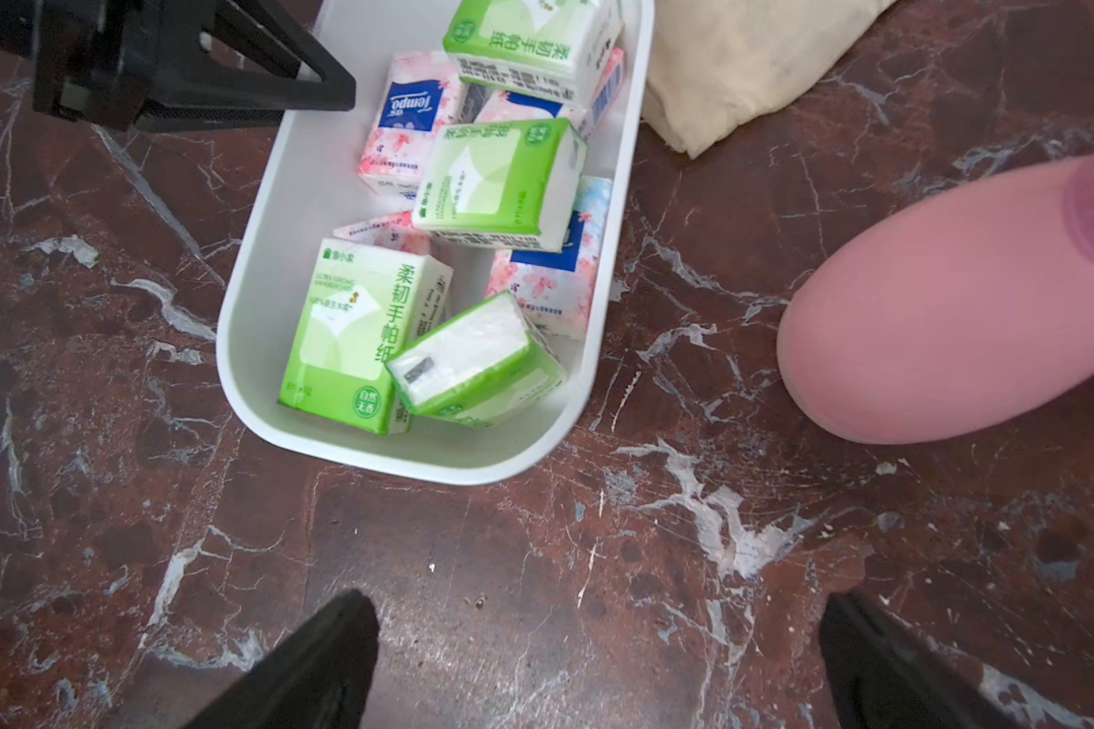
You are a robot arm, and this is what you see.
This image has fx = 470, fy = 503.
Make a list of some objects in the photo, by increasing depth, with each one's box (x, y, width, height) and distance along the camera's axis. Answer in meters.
green tissue pack: [388, 292, 178, 136], 0.173 m
green tissue pack: [279, 238, 173, 196], 0.201 m
green tissue pack: [414, 118, 173, 135], 0.207 m
pink floral tissue pack: [485, 177, 127, 162], 0.222 m
pink floral tissue pack: [332, 211, 100, 45], 0.236 m
pink floral tissue pack: [474, 48, 150, 94], 0.245 m
pink floral tissue pack: [358, 51, 130, 161], 0.252 m

